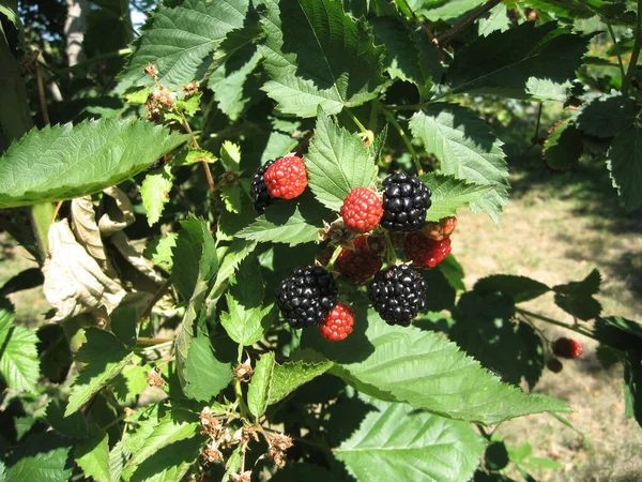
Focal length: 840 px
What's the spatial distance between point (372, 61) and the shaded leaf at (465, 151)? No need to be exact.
around 5 centimeters
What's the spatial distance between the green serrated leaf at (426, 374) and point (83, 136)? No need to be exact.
around 15 centimeters
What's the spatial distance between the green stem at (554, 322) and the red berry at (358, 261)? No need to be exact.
around 21 centimeters
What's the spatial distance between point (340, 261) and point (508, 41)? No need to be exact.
around 11 centimeters
